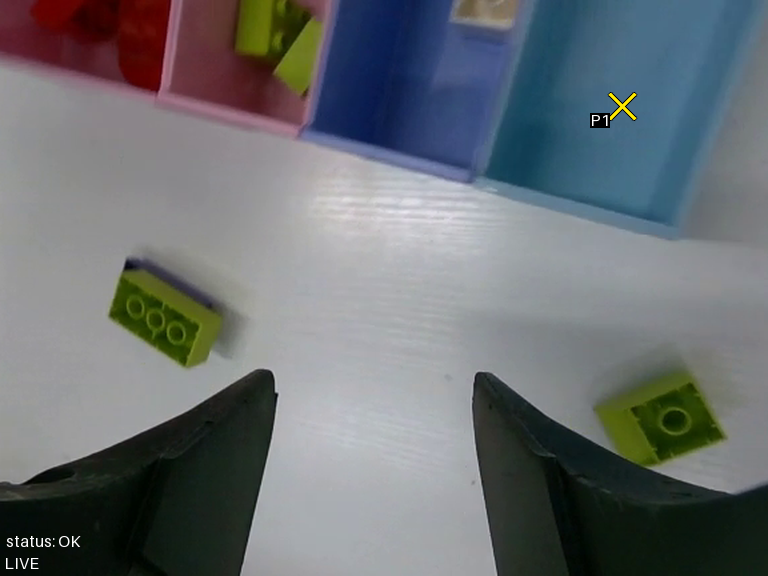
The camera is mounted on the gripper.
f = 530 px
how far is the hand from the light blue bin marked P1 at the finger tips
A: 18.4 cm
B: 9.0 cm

A

